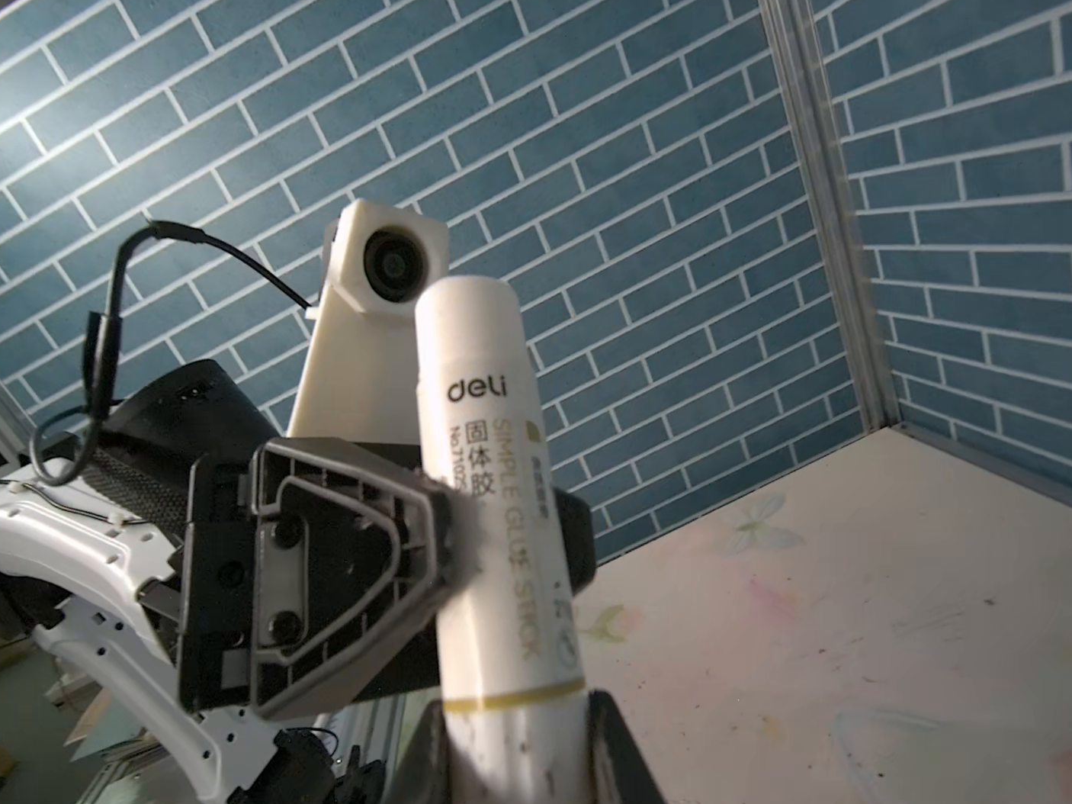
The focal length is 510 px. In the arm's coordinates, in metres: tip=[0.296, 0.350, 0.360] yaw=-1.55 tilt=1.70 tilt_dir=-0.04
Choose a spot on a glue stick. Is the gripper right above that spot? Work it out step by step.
Glue stick: at (479, 422)
Going straight down, the gripper lands at: (508, 721)
Error right in the picture ~ 0.014 m, ignoring height (the point only appears left of the landing spot because of the viewpoint)
Error up in the picture ~ 0.018 m
Picture right, in the arm's axes = (cos(yaw), sin(yaw)) = (cos(-1.55), sin(-1.55)) = (0.021, -1.000)
Picture up, in the arm's axes = (-sin(yaw), cos(yaw)) = (1.000, 0.021)
Move = error right * picture right + error up * picture up = 0.014 * (0.021, -1.000) + 0.018 * (1.000, 0.021) = (0.018, -0.014) m
New position = tip + move = (0.296, 0.350) + (0.018, -0.014) = (0.314, 0.336) m
Length of the move = sqrt(0.018**2 + (-0.014)**2) = 0.023 m
Lined up (within 0.02 m)? 0.023 >= 0.02, so no
